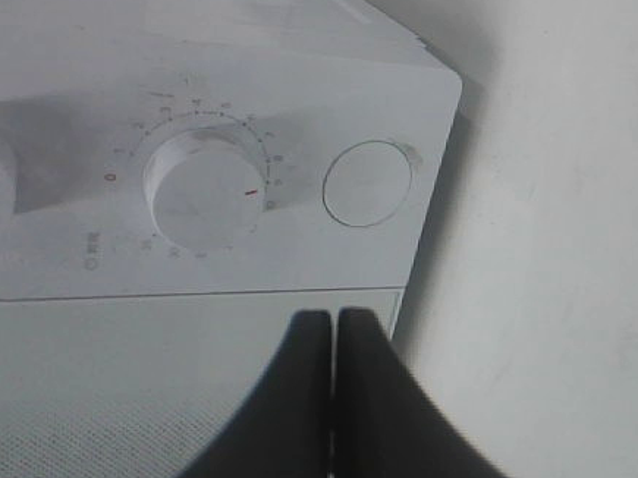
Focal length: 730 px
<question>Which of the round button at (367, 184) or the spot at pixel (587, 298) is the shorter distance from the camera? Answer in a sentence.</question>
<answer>The spot at pixel (587, 298) is closer.</answer>
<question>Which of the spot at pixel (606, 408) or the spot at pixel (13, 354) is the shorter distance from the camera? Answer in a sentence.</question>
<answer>The spot at pixel (606, 408) is closer.</answer>
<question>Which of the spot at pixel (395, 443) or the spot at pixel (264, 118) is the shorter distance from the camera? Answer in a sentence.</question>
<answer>The spot at pixel (395, 443) is closer.</answer>
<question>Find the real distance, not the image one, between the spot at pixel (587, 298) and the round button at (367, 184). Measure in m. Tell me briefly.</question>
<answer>About 0.086 meters, straight-line.</answer>
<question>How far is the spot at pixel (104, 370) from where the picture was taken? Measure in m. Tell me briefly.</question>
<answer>Estimated at 0.275 meters.</answer>
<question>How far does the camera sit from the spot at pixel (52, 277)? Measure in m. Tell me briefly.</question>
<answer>About 0.247 meters.</answer>
